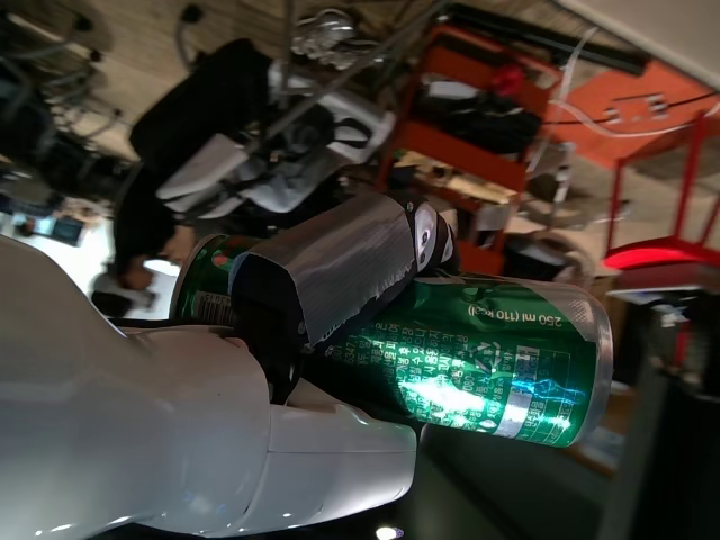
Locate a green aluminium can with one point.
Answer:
(473, 350)

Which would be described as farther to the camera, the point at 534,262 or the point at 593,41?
the point at 534,262

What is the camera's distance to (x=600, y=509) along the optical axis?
3.28 m

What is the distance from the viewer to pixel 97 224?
555.6 centimetres

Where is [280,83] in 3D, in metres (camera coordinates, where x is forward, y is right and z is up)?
(1.154, -0.214, 0.494)

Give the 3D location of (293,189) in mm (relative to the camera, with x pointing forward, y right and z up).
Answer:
(1878, -295, 355)

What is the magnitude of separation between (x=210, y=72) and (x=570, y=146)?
4.674 feet

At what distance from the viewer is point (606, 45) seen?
132.1 cm

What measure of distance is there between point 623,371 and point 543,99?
244.1cm

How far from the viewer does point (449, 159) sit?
1.26 meters

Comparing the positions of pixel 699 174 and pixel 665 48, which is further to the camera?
pixel 699 174

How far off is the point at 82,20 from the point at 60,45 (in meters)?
0.33

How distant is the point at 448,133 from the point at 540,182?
3.350ft

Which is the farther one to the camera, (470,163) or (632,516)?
(632,516)

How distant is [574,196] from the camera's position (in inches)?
87.87

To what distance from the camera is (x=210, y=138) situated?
3.854 ft

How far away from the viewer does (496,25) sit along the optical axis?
130.5 cm

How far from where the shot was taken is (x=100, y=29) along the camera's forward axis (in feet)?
7.04
